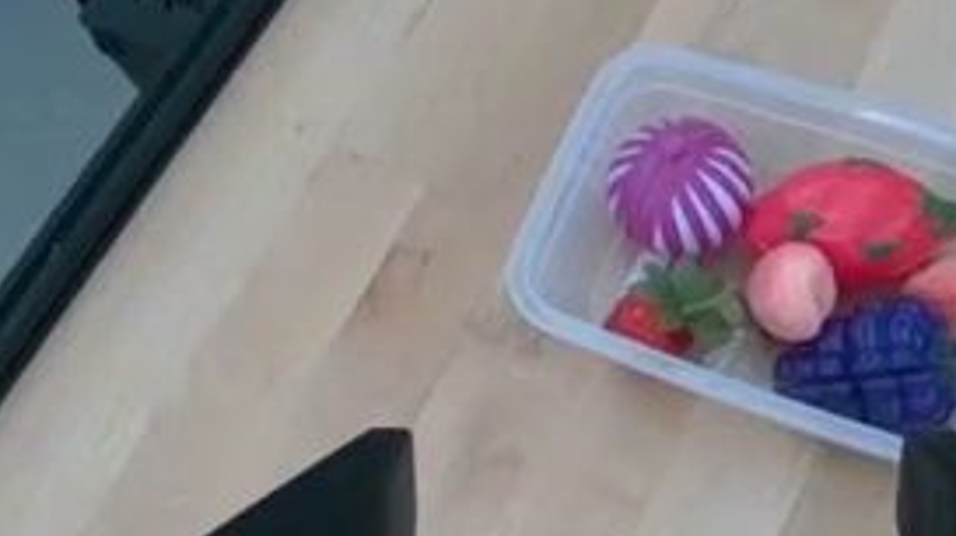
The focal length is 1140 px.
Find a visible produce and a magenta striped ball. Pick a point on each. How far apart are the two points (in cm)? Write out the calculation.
Visible produce: pixel (845, 208), depth ≈ 39.6 cm
Magenta striped ball: pixel (681, 180), depth ≈ 41.4 cm
Difference across the image ≈ 5.7 cm
Depth difference = 41.4 - 39.6 = 1.8 cm
Distance = √(difference across the image² + depth difference²) = √(5.7² + 1.8²) = 6.0 cm
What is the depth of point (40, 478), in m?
0.44
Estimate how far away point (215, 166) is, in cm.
49.1
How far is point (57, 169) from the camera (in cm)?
153.0
